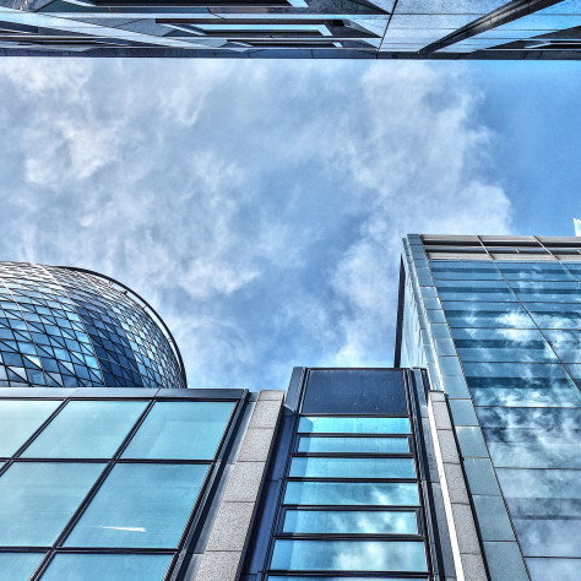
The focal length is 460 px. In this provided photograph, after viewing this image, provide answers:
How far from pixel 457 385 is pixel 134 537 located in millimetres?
11265

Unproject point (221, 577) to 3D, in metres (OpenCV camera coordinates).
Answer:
(-1.16, 4.88, 7.86)

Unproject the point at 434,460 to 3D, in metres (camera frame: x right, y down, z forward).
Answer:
(3.49, 4.10, 10.96)

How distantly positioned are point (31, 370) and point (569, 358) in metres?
53.0

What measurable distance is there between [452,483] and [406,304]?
1948 centimetres

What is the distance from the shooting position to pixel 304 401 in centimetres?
1371

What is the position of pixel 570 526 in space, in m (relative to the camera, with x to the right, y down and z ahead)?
(6.67, 5.62, 10.66)

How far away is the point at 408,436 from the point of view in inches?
469

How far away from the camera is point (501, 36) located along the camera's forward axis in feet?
39.7

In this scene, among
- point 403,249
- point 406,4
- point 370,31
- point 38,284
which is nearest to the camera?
point 406,4

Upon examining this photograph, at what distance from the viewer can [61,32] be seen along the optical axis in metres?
14.0

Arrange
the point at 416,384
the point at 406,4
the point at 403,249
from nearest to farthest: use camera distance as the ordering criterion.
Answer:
1. the point at 406,4
2. the point at 416,384
3. the point at 403,249

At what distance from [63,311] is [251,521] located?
65.2 m

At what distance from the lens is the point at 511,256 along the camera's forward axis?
27.5 metres

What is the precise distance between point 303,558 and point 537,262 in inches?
920

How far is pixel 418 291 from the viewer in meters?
23.2

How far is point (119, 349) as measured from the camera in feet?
227

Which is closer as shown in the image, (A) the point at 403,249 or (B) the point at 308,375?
(B) the point at 308,375

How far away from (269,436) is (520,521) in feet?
20.9

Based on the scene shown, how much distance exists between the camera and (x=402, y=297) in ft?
103

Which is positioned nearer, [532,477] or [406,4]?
[406,4]

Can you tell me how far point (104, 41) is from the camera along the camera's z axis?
606 inches

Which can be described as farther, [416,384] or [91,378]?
[91,378]
